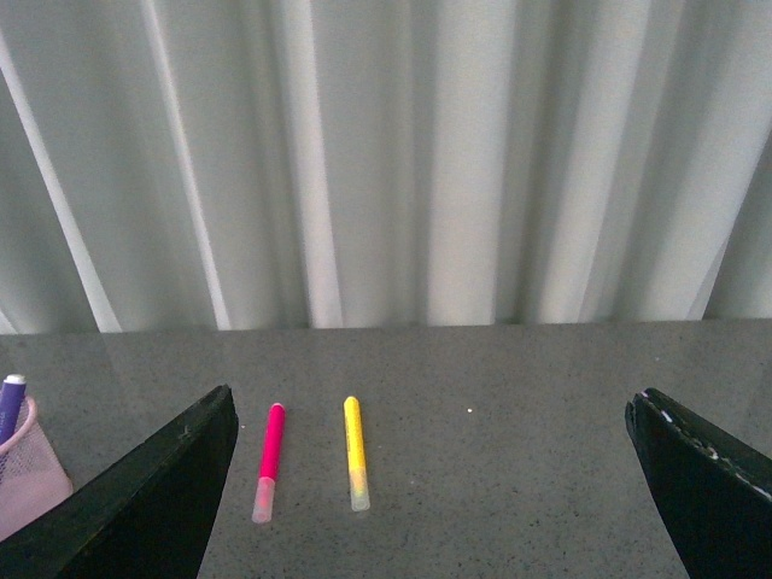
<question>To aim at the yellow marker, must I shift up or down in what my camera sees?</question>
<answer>Down</answer>
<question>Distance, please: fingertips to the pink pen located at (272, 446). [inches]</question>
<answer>15.7 inches</answer>
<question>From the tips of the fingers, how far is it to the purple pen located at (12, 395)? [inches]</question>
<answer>15.6 inches</answer>
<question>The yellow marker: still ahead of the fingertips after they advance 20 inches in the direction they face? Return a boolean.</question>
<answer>False</answer>
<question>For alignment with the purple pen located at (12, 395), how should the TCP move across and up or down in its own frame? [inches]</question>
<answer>11.6 inches to the left, then 7.0 inches down</answer>
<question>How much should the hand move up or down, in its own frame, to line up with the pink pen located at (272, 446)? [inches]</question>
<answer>11.3 inches down</answer>
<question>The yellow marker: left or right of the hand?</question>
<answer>Left</answer>
